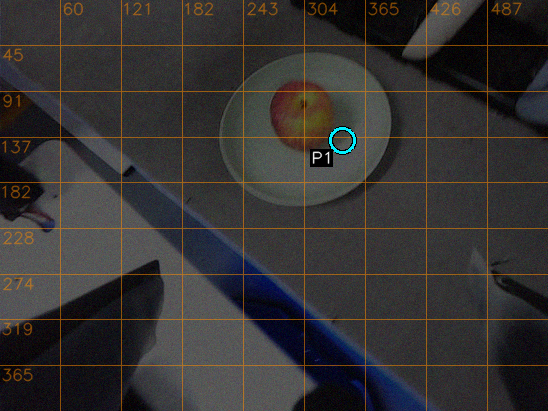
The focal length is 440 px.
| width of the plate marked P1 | 19.8 cm |
